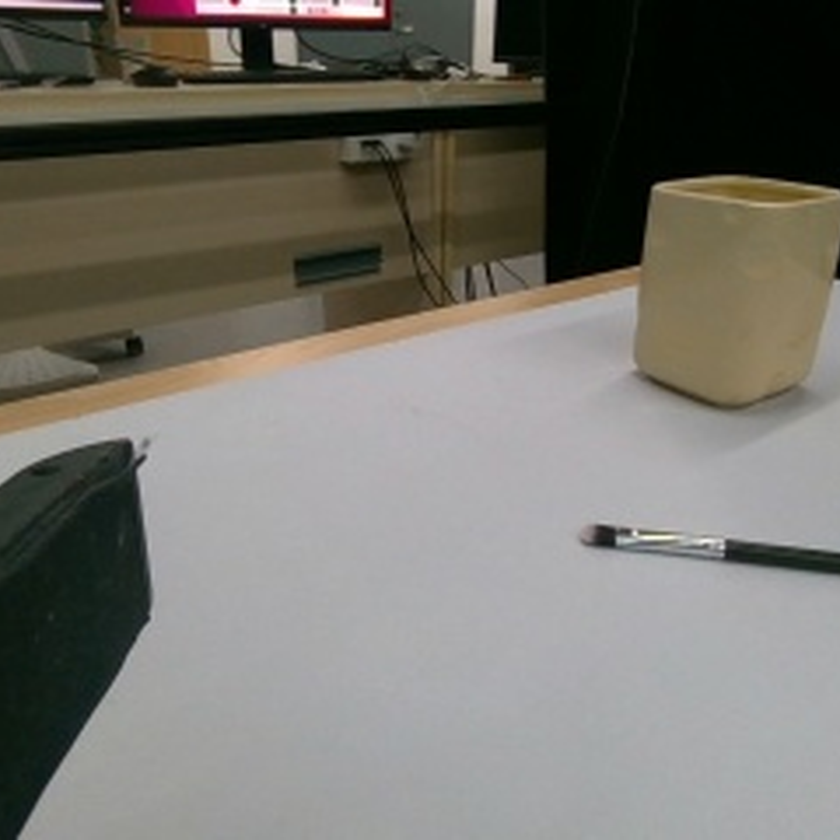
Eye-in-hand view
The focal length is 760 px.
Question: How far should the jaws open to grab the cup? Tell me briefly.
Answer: It measures about 3.9 inches.

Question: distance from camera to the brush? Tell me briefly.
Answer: The brush sits about 11.6 inches away.

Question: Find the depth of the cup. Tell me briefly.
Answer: It's roughly 15.0 inches from the lens.

